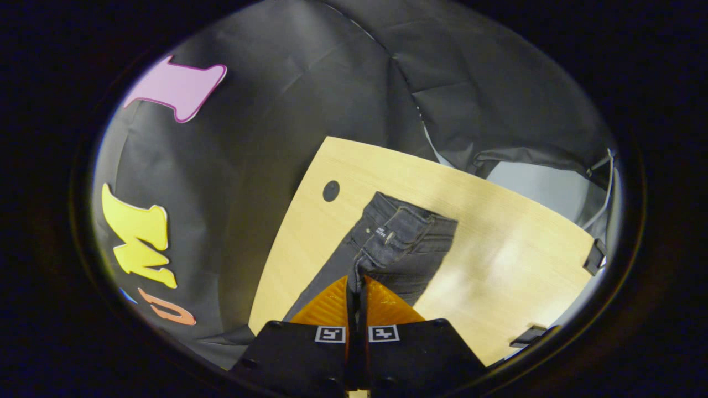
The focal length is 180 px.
Query: Who's farther from the camera here, the point at x=495, y=189 or the point at x=273, y=144?
Result: the point at x=273, y=144
Query: Depth to the point at x=261, y=174, please. In mm, please. A rough figure will do.
Result: about 411 mm
Query: Please compare the point at x=503, y=253 and the point at x=267, y=273 and say which is nearer to the camera.
Result: the point at x=503, y=253
